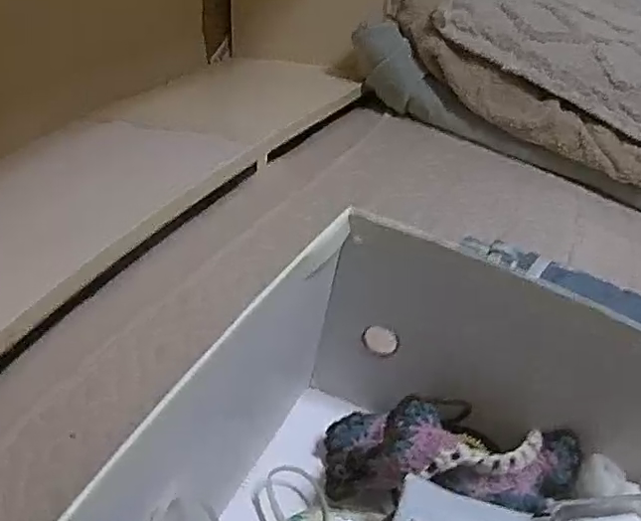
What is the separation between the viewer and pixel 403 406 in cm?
26.4

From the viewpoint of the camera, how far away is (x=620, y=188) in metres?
0.66

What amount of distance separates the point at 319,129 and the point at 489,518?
55.1 cm

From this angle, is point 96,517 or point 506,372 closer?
point 96,517

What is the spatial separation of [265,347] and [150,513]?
0.271 ft

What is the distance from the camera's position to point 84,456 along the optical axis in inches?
11.67

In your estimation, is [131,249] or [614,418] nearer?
[614,418]

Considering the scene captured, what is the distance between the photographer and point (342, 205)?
554 millimetres

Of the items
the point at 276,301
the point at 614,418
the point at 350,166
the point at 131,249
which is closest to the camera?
the point at 276,301

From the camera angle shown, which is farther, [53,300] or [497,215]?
[497,215]

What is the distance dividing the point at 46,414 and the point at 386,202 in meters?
0.37

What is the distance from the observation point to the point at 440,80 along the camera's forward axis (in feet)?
2.38

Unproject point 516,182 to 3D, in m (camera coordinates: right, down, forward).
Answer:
(0.220, -0.093, 0.660)

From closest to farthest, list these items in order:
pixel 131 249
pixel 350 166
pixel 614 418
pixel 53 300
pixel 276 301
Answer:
pixel 276 301
pixel 614 418
pixel 53 300
pixel 131 249
pixel 350 166

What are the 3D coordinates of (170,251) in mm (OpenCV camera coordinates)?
(-118, -9, 470)

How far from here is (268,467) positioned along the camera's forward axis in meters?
0.28

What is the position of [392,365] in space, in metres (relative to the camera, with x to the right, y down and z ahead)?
(0.038, 0.054, 0.313)

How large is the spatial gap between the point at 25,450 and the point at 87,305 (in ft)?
0.44

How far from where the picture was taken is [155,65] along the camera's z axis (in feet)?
2.45

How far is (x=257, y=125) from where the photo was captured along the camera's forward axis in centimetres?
63.4

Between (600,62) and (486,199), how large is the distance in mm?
263

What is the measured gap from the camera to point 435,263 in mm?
281

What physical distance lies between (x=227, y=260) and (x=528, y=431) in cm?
26.1
